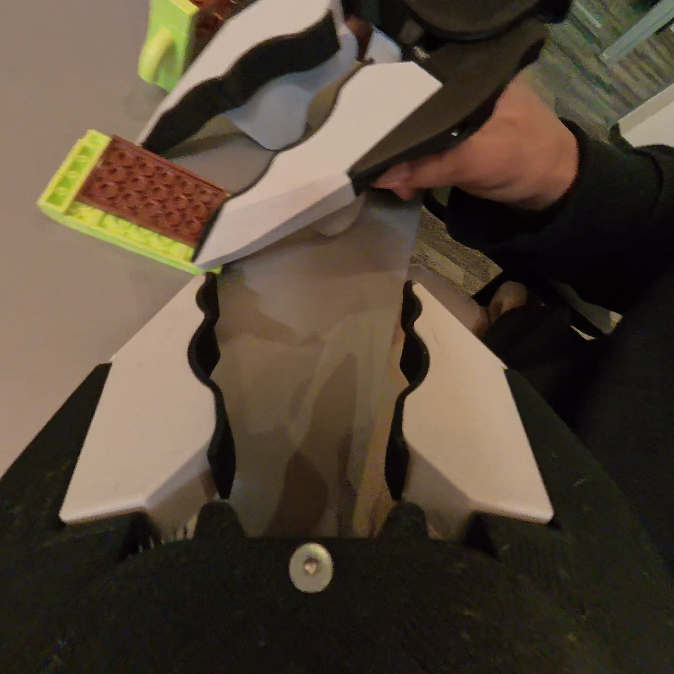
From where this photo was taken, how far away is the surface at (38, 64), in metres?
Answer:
The surface at (38, 64) sits about 0.140 metres away.
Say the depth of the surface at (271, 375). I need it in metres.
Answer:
Close to 0.154 metres.
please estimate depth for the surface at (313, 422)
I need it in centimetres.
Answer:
15.8 centimetres.
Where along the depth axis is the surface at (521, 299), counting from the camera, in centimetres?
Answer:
Depth: 30.1 centimetres.
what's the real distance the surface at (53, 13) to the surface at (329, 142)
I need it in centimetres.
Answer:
15.0 centimetres or so.
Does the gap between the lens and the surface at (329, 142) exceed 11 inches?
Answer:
no
